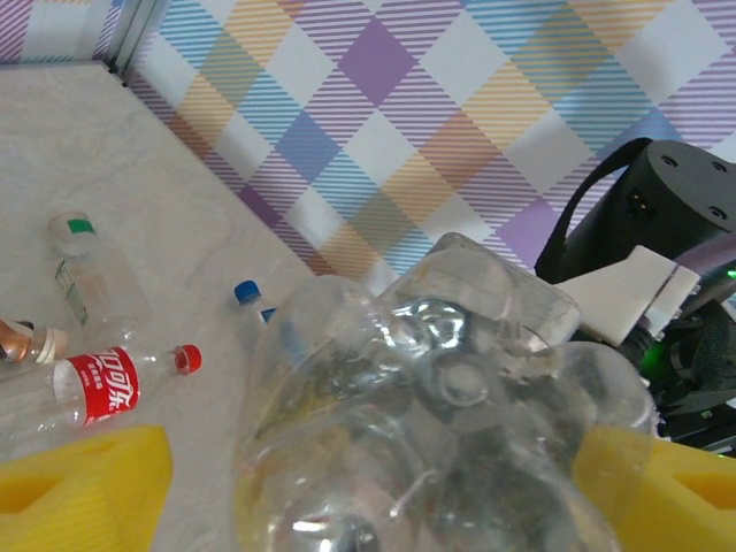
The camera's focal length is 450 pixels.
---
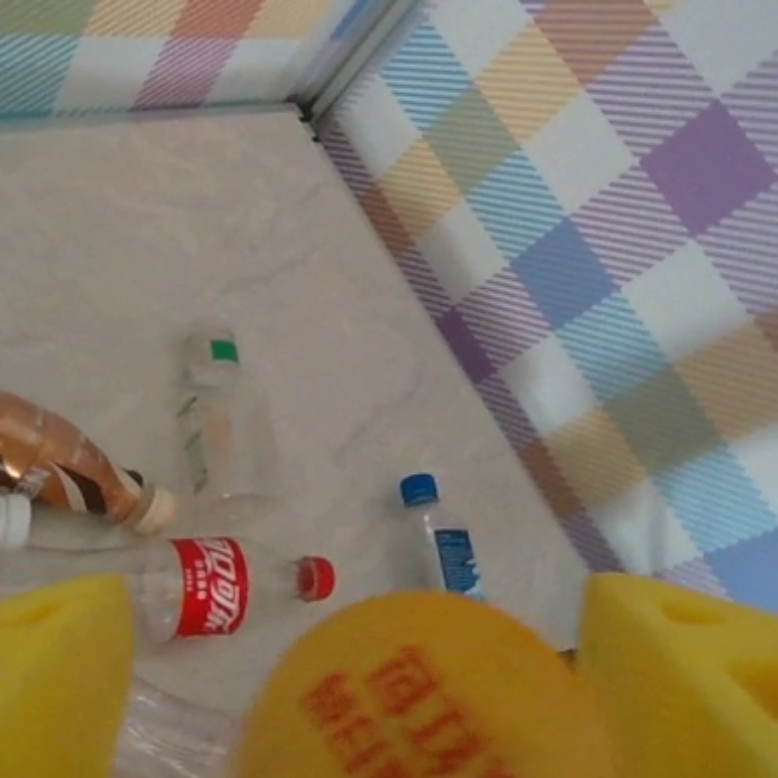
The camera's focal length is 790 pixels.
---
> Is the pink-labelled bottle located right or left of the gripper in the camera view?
left
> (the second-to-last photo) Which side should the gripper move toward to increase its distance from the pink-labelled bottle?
right
